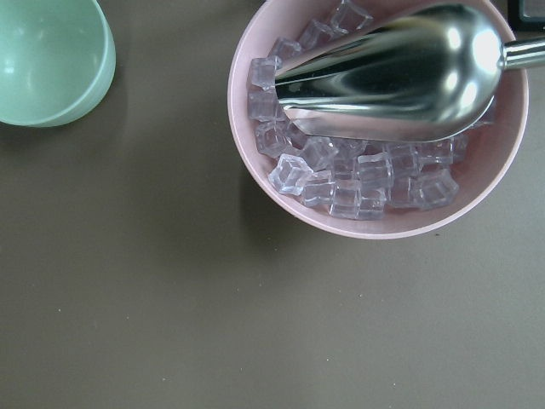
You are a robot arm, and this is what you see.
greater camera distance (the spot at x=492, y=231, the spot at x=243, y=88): the spot at x=492, y=231
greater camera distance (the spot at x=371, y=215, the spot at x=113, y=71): the spot at x=113, y=71
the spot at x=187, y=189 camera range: 14.4 inches
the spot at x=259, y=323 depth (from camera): 13.7 inches
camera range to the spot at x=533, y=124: 13.7 inches
